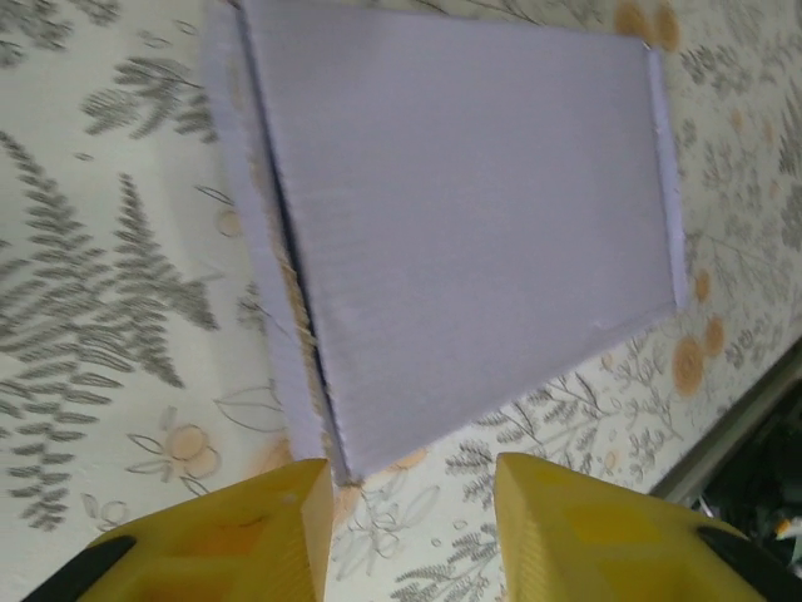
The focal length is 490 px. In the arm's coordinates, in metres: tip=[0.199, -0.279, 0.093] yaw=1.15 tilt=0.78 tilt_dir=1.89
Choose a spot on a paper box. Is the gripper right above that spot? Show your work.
Paper box: pixel (455, 184)
Spot straight below the gripper: (304, 433)
Gap right in the picture ~ 0.047 m
Gap up in the picture ~ 0.074 m
Picture right, in the arm's axes = (cos(yaw), sin(yaw)) = (cos(1.15), sin(1.15)) = (0.408, 0.913)
Picture up, in the arm's axes = (-sin(yaw), cos(yaw)) = (-0.913, 0.408)
Move = gap right * picture right + gap up * picture up = 0.047 * (0.408, 0.913) + 0.074 * (-0.913, 0.408) = (-0.048, 0.073) m
New position = tip + move = (0.199, -0.279) + (-0.048, 0.073) = (0.151, -0.206) m
Length of the move = sqrt((-0.048)**2 + 0.073**2) = 0.087 m
Lined up (within 0.02 m)? 0.087 >= 0.02, so no
